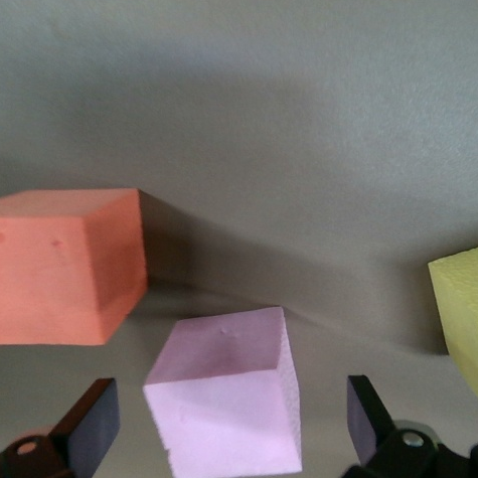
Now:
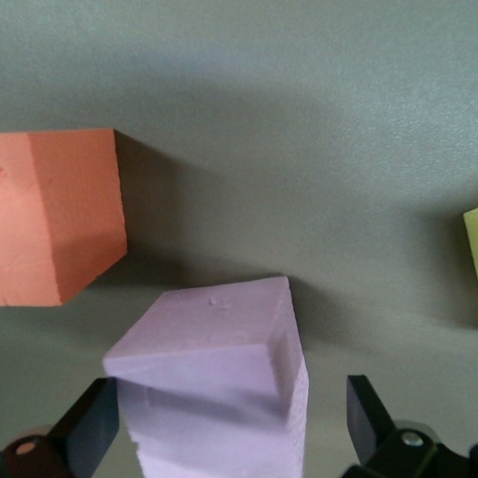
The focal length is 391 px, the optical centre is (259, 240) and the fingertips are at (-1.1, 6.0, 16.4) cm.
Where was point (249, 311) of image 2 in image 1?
[256, 340]
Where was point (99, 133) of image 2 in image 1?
[127, 195]
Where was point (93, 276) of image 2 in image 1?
[123, 315]
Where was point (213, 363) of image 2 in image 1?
[234, 385]
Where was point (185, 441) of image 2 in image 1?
[209, 446]
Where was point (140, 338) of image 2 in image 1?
[170, 366]
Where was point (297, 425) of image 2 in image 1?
[296, 427]
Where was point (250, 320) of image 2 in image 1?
[259, 349]
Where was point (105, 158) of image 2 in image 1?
[132, 215]
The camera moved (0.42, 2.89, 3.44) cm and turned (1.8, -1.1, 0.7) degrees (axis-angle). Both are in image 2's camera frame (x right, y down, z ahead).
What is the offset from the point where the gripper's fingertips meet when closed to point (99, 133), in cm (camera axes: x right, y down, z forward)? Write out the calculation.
In image 1: (127, 195)
Lens distortion: small
Without the rotation = (127, 195) rotated by (-1.8, 1.1, -0.7) degrees = (135, 209)
Disparity in y = 209 - 133 = 76 px
Pixels from centre = 209 - 240 = -31 px
Depth = (focal length · move down - pixels from centre · move ahead) / disparity = (391 · 2.89 - (-31) · 3.44) / 76 = (1129.99 - (-106.64)) / 76 = 1236.63 / 76 = 16.3 cm
Right of the camera = (x - centre x) · depth / focal length = (99 - 259) · 16.3 / 391 = -6.7 cm
Down from the camera = (y - centre y) · depth / focal length = (133 - 240) · 16.3 / 391 = -4.5 cm
From the fingertips = (right, down, depth) - fingertips = (-6.7, -4.5, 16.3) - (-1.1, 6.0, 16.4) = (-5.6, -10.5, -0.1) cm
Would closing now pinch that exact spot? no
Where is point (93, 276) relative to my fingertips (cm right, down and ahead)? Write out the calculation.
In image 1: (123, 315)
Lens distortion: small
Without the rotation = (123, 315) rotated by (-1.8, 1.1, -0.7) degrees = (131, 329)
Disparity in y = 329 - 276 = 53 px
Pixels from centre = 329 - 240 = 89 px
Depth = (focal length · move down - pixels from centre · move ahead) / disparity = (391 · 2.89 - 89 · 3.44) / 53 = (1129.99 - 306.16) / 53 = 823.83 / 53 = 15.5 cm
Right of the camera = (x - centre x) · depth / focal length = (93 - 259) · 15.5 / 391 = -6.6 cm
Down from the camera = (y - centre y) · depth / focal length = (276 - 240) · 15.5 / 391 = 1.4 cm
From the fingertips = (right, down, depth) - fingertips = (-6.6, 1.4, 15.5) - (-1.1, 6.0, 16.4) = (-5.5, -4.6, -0.9) cm
Would closing now pinch that exact spot? no
